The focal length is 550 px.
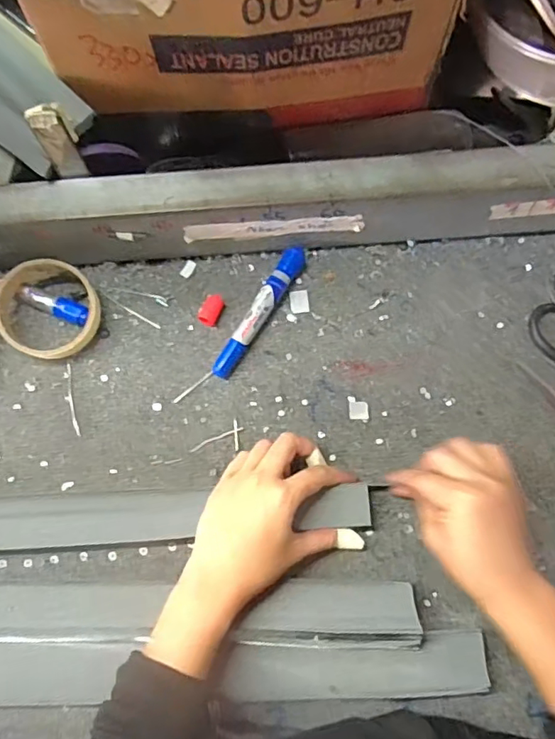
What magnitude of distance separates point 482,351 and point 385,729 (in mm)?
308

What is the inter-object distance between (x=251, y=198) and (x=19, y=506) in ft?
1.07

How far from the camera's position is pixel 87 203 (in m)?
0.45

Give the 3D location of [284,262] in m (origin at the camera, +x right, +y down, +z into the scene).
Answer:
(0.007, -0.098, 0.505)

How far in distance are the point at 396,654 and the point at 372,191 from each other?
1.176ft

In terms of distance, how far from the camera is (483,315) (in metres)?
0.50

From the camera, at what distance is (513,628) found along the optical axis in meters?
0.37

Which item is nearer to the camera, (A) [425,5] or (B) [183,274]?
(A) [425,5]

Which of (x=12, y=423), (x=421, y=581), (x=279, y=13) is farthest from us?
(x=12, y=423)

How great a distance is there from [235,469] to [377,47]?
345mm

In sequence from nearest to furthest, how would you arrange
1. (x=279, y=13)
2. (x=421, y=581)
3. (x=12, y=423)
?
(x=279, y=13)
(x=421, y=581)
(x=12, y=423)

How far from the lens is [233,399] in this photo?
1.587 ft

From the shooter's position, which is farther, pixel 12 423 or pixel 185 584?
pixel 12 423

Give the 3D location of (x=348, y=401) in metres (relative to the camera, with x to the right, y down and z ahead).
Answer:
(0.062, 0.028, 0.480)

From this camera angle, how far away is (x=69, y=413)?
0.48 m

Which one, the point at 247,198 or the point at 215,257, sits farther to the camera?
the point at 215,257

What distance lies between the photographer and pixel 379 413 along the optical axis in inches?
18.83

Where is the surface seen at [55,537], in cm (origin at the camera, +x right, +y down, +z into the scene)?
(-18.6, 14.1, 45.5)

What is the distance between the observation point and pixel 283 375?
0.49m

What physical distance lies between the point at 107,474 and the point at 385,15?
41.8 cm

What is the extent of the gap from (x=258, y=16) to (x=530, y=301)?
1.063ft

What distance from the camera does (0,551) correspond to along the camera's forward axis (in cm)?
45.6

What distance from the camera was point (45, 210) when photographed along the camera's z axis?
448 millimetres
